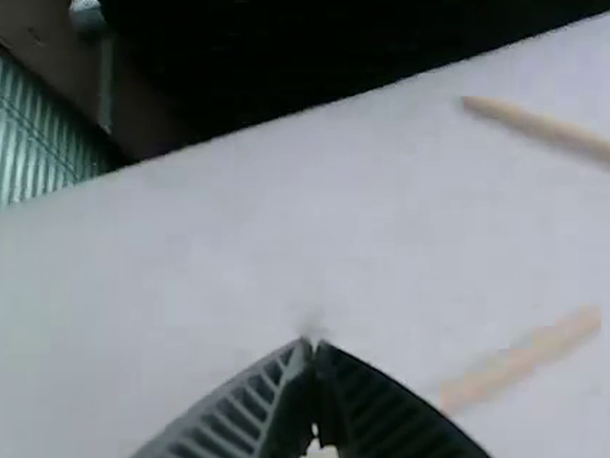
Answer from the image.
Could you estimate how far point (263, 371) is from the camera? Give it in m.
0.122 m
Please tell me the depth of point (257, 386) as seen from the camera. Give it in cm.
12.0 cm
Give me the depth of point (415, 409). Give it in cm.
11.1 cm
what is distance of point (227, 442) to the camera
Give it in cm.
10.3 cm
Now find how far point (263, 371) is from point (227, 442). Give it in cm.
2.1 cm
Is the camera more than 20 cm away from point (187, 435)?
no
